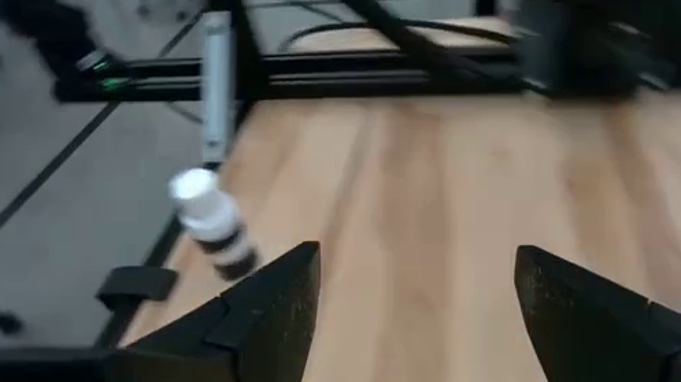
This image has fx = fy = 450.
Taking depth into account, pixel (x=487, y=77) and pixel (x=30, y=121) are 255.6 centimetres apart.
Taking depth into account, pixel (x=36, y=100) and pixel (x=298, y=230) are 272.4 centimetres apart.
Taking depth into account, pixel (x=54, y=219) and pixel (x=381, y=30) are 172.1 centimetres apart.
The distance between the lens and pixel (x=54, y=219) is 174.4 centimetres.
Of the two, pixel (x=298, y=230) and pixel (x=30, y=121), the one nearest the camera is pixel (x=298, y=230).
The distance between the camera and pixel (x=36, y=100) comes out to 253.6 centimetres.
